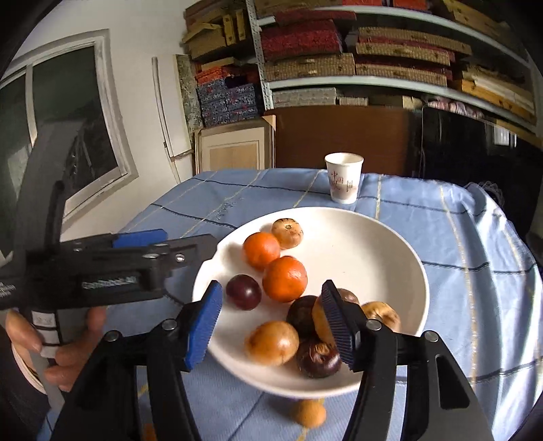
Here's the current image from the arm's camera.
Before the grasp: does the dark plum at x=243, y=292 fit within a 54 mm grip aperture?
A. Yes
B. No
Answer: A. Yes
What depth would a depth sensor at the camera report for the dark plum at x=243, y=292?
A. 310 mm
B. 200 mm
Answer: B. 200 mm
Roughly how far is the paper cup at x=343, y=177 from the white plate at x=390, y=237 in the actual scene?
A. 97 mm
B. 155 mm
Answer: B. 155 mm
